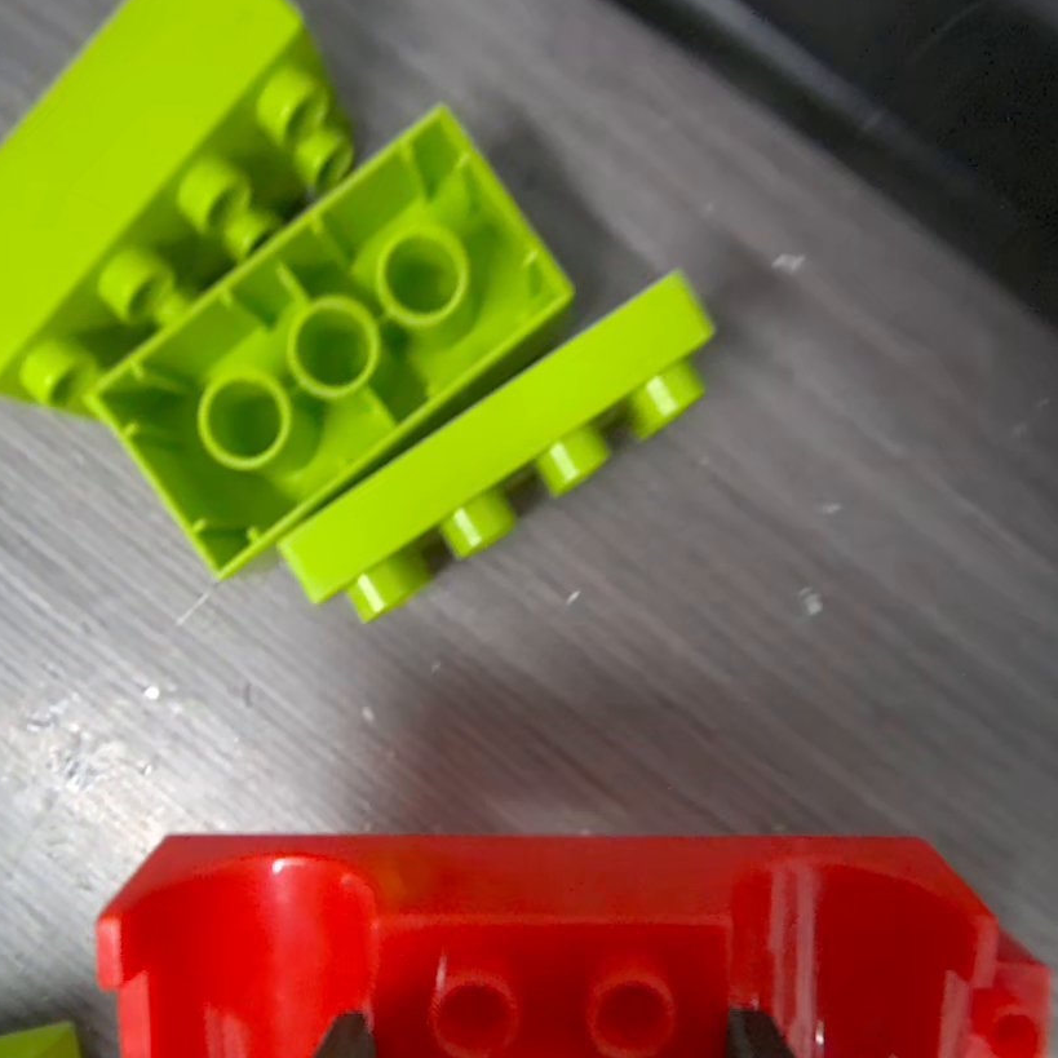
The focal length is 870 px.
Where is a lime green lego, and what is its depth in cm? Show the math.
Location: (619, 376)
Edges: (308, 593), (708, 321)
Apparent size = sqrt((708 - 308)^2 + (593 - 321)^2) = 484 px
Actual size: about 6.2 cm
Distance = focal length * actual size / apparent size = 870 * 6.2 / 484 = 11.1 cm
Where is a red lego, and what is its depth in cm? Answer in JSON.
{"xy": [549, 968], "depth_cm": 8.7}
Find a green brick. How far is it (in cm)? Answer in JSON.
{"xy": [180, 140], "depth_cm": 11.2}
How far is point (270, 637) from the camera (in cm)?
14.6
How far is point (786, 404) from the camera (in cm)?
14.4
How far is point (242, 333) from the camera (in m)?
0.126
